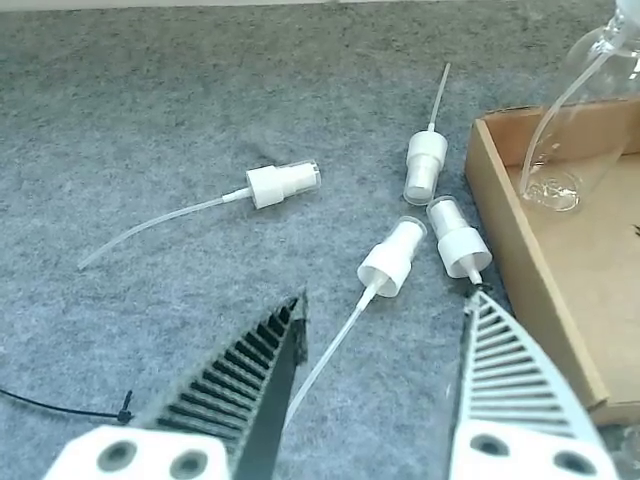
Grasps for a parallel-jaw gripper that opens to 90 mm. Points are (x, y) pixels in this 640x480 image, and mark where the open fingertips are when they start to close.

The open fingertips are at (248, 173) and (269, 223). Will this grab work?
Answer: Yes

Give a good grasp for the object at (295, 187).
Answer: [[269, 159], [291, 227]]

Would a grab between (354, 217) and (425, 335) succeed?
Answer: Yes

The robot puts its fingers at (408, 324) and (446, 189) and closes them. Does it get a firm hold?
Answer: No

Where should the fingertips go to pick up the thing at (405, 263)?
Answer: [[356, 217], [448, 307]]

